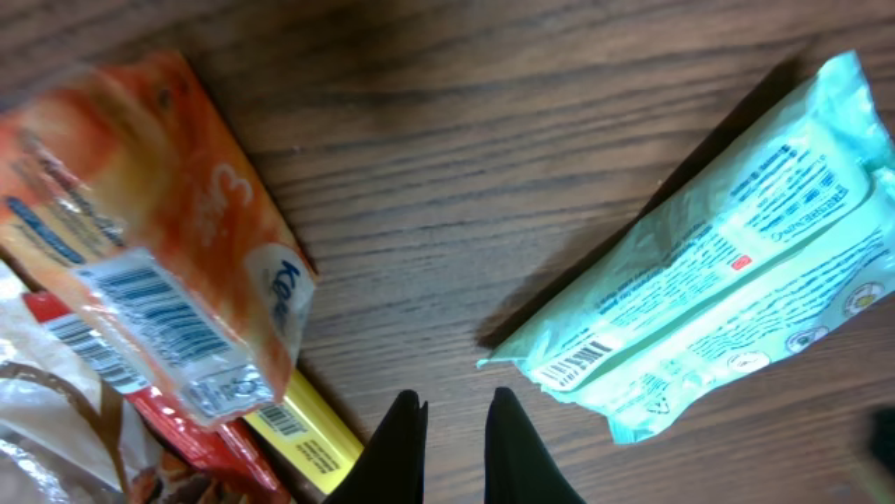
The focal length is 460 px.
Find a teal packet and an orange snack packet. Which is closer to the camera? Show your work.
Teal packet: pixel (753, 263), depth ≈ 12.7 cm
Orange snack packet: pixel (144, 230), depth ≈ 8.0 cm
Depths: 8.0 < 12.7
Answer: orange snack packet
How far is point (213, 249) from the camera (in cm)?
9.8
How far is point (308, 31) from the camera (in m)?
0.11
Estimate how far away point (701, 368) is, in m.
0.15
